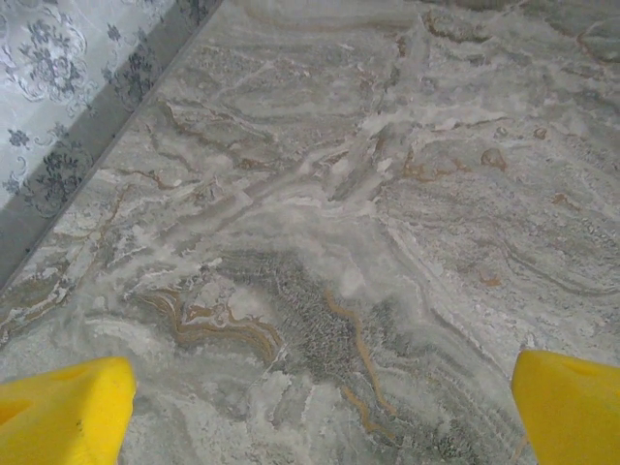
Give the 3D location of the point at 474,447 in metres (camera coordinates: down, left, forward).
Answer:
(0.084, -0.063, 0.148)

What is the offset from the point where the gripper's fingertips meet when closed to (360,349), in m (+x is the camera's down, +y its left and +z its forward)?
(0.018, -0.020, 0.079)

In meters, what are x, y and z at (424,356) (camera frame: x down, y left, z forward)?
(0.054, -0.049, 0.167)

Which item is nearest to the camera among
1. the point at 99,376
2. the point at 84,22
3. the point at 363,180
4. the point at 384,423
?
the point at 99,376

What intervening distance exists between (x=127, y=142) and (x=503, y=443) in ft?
0.880

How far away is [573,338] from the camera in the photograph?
16.4cm

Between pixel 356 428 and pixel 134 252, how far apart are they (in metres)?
0.148

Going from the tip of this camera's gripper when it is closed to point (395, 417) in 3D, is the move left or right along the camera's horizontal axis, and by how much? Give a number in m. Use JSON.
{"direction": "right", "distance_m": 0.032}

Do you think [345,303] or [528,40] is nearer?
[345,303]

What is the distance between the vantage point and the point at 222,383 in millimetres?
172

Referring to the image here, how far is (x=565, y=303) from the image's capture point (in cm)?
17.1

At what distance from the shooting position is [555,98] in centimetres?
23.0

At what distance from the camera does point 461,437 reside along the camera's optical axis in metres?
0.151

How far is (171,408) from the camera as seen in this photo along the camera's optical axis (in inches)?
6.66

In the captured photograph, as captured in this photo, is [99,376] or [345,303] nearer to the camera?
[99,376]

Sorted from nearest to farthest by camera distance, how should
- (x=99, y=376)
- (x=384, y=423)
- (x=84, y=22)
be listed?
(x=99, y=376), (x=384, y=423), (x=84, y=22)

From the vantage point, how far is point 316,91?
25.7 centimetres

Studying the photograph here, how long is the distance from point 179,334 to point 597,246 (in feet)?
0.682

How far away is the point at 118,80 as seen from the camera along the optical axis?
320 millimetres

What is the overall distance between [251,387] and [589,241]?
176 millimetres

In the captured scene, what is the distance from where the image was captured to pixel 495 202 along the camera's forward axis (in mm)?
200

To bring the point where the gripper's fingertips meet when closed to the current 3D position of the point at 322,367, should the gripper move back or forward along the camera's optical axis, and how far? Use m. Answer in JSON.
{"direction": "forward", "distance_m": 0.077}

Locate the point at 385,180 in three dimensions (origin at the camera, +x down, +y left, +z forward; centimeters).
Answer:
(-3.0, -4.0, 21.5)

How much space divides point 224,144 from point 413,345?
0.165 m

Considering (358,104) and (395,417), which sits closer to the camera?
(395,417)

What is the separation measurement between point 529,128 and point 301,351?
0.182 metres

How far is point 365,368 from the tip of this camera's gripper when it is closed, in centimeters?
8.2
